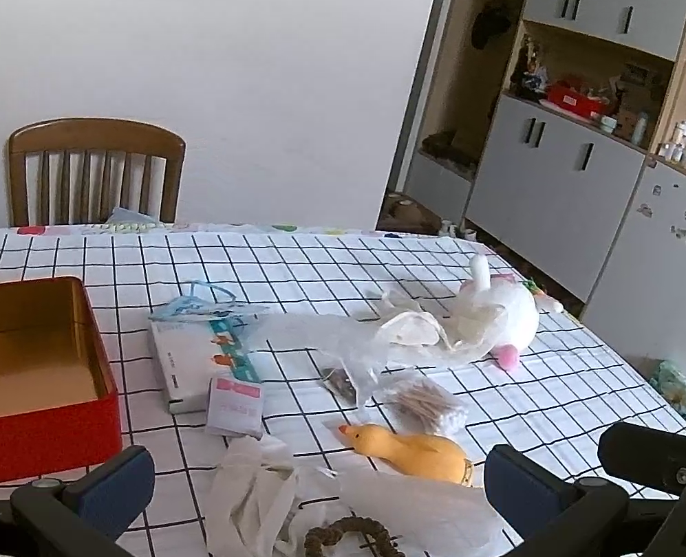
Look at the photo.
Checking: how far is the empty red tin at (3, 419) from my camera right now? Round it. About 28 cm.
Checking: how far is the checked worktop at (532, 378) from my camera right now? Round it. About 59 cm.
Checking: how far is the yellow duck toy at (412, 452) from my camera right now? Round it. About 40 cm.
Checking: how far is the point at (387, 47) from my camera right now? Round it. About 145 cm.
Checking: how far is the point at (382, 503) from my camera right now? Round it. About 36 cm.
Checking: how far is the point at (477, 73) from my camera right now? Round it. About 312 cm.
